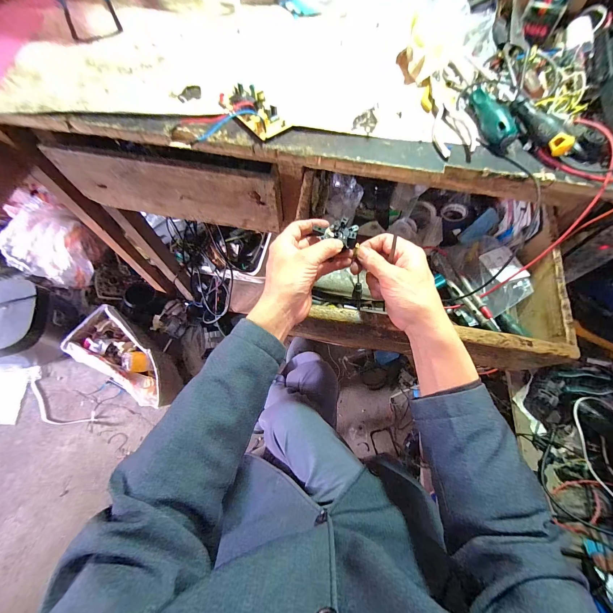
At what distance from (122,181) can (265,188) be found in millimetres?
267

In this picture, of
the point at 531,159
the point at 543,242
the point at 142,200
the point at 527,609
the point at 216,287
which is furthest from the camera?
the point at 216,287

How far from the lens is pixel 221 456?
273 mm

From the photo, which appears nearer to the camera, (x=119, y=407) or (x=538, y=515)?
(x=538, y=515)

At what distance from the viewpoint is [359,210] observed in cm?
49.5

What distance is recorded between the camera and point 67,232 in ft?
3.119

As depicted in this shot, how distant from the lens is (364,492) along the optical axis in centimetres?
40.1

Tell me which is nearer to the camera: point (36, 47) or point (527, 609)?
point (527, 609)

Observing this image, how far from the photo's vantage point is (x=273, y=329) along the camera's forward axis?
0.310 metres

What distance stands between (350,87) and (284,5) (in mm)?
249

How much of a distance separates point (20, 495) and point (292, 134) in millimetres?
1294

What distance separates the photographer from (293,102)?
1.226 ft

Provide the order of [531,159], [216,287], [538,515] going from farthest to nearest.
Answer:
[216,287]
[531,159]
[538,515]

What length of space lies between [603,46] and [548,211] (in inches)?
8.19

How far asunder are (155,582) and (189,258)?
87.0cm

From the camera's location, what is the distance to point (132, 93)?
1.258ft

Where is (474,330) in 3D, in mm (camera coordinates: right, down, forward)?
(217, 31, 355)

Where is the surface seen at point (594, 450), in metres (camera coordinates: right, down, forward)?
(0.562, 0.281, 0.535)

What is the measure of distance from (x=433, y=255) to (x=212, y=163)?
44.3cm

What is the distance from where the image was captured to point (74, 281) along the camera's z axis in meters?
1.012

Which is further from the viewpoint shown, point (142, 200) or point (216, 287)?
point (216, 287)

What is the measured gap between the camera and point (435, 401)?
1.028ft

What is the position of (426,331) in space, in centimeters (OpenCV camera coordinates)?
(13.3, 2.8, 30.3)
